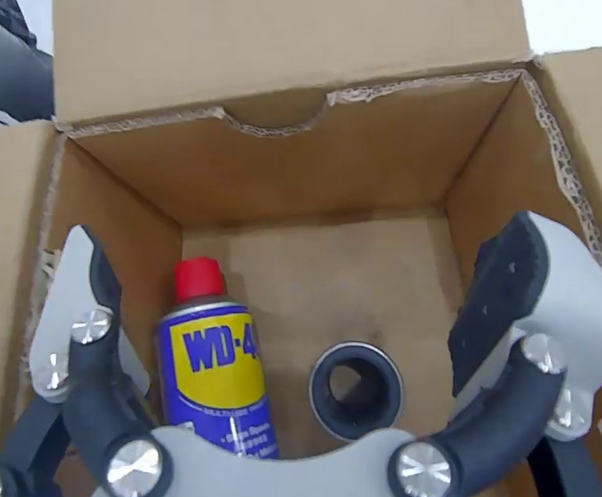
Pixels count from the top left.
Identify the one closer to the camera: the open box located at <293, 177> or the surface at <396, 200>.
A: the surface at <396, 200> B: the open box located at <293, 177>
B
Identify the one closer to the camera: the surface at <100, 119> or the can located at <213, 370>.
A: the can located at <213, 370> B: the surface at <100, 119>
B
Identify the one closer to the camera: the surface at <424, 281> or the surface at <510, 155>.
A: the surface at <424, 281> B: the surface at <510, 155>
B
